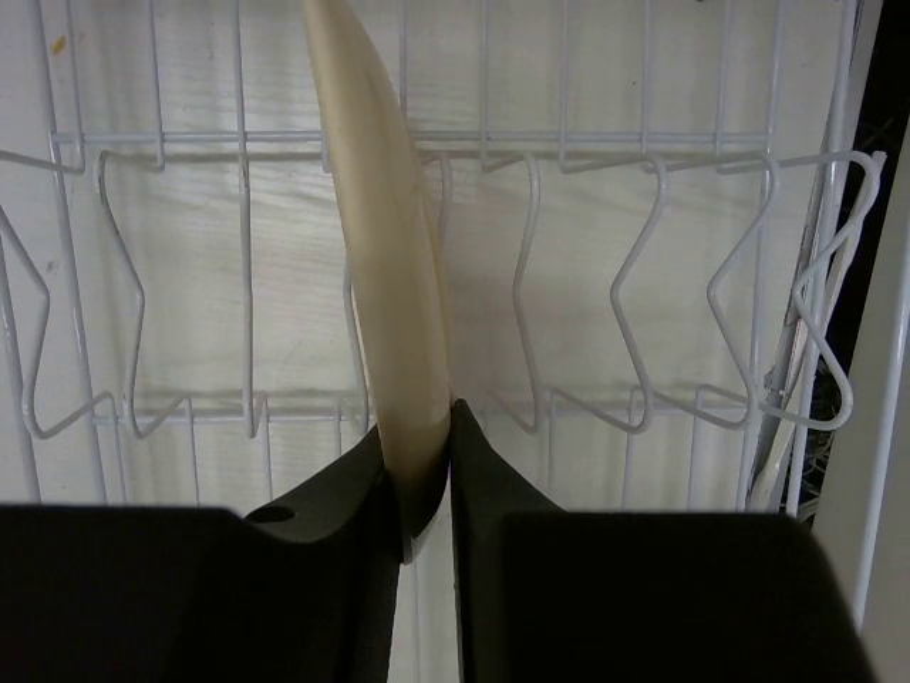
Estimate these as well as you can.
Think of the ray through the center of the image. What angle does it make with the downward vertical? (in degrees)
11 degrees
